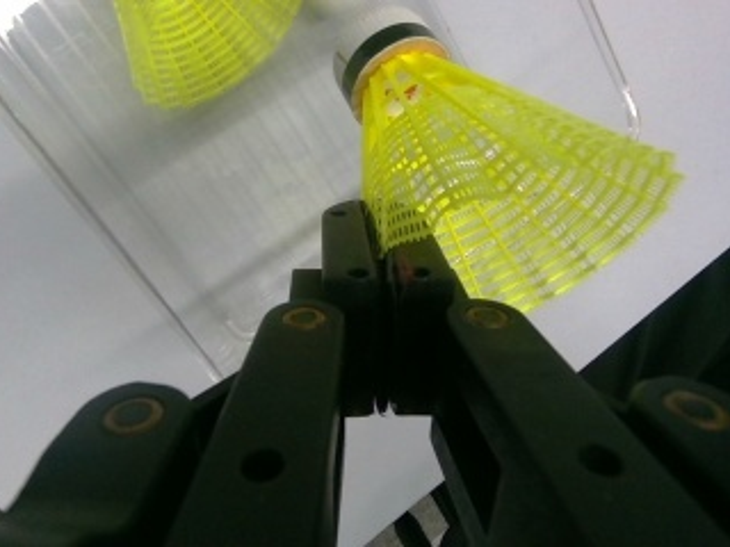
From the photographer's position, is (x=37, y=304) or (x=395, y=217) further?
(x=37, y=304)

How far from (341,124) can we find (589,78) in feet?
0.425

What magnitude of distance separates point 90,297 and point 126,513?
16.7cm

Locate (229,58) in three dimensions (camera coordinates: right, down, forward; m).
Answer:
(-0.052, -0.082, 0.185)

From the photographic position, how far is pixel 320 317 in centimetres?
8.0

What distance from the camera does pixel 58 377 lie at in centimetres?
19.1

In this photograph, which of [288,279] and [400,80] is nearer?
[400,80]

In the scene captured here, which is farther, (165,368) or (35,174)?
(165,368)

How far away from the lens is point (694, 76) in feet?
0.876

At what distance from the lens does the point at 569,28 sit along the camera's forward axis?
0.239m

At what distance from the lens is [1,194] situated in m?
0.174

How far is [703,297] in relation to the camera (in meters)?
0.347

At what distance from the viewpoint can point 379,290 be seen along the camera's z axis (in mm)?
90

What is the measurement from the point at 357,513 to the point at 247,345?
104mm

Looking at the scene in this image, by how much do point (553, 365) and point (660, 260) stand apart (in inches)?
9.95

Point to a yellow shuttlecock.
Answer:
(496, 172)

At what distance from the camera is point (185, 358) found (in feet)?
0.676

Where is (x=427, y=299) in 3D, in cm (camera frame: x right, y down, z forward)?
(1.1, 0.5, 8.6)
